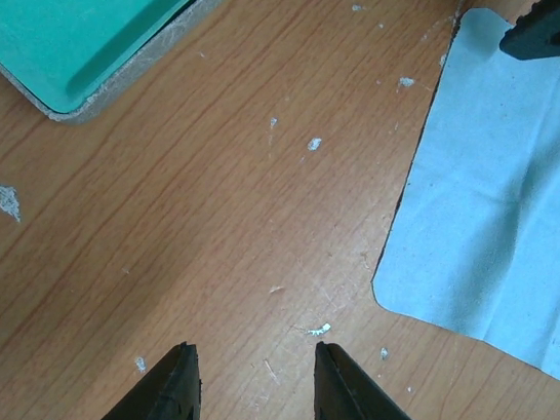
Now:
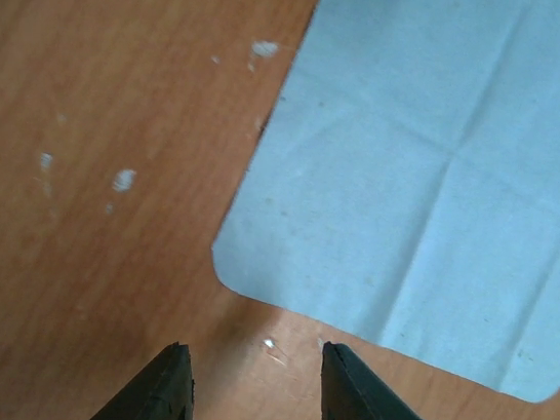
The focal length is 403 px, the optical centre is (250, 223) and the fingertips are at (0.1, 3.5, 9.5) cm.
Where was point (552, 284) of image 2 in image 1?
out of view
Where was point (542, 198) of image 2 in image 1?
out of view
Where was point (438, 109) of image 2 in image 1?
[500, 180]
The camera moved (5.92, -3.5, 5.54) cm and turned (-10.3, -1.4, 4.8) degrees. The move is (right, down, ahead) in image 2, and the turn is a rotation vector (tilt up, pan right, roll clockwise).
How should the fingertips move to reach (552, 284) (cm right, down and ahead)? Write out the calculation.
Same point in image 1: out of view, so can't triangulate
Depth by eye ~ 13.6 cm
Right of the camera = (x - centre x) * depth / focal length = (552 - 250) * 13.6 / 403 = 10.2 cm
Down from the camera = (y - centre y) * depth / focal length = (284 - 223) * 13.6 / 403 = 2.1 cm
Offset = (right, down, depth) - fingertips = (10.2, 2.1, 13.6) - (0.1, 3.5, 9.5) = (10.1, -1.4, 4.1) cm
Between the fingers? no
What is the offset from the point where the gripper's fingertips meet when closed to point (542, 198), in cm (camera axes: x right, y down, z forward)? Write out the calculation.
Same point in image 1: out of view, so can't triangulate
Depth by eye ~ 12.9 cm
Right of the camera ~ 9.5 cm
Down from the camera ~ -0.8 cm
Offset = (right, down, depth) - fingertips = (9.5, -0.8, 12.9) - (0.1, 3.5, 9.5) = (9.4, -4.3, 3.4) cm
Between the fingers? no
